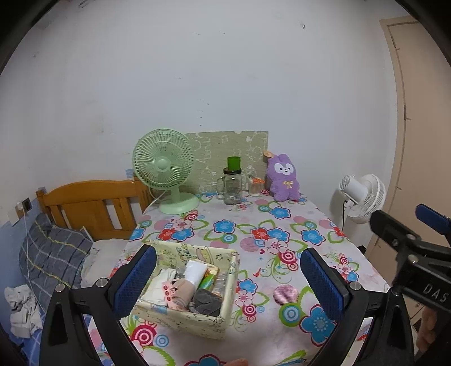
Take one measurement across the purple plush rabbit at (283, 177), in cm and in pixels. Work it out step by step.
Physical size: about 11.9 cm
Opposite edges: (270, 181), (296, 175)
Apparent size = sqrt((296 - 270)^2 + (181 - 175)^2) = 27 px
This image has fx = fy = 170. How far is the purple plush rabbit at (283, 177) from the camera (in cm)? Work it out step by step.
Distance = focal length * physical size / apparent size = 170 * 11.9 / 27 = 74.9 cm
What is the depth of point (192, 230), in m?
0.56
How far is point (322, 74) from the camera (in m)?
0.63
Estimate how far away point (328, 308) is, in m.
0.06
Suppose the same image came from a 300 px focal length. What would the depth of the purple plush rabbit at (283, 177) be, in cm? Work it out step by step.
Distance = focal length * physical size / apparent size = 300 * 11.9 / 27 = 132.2 cm
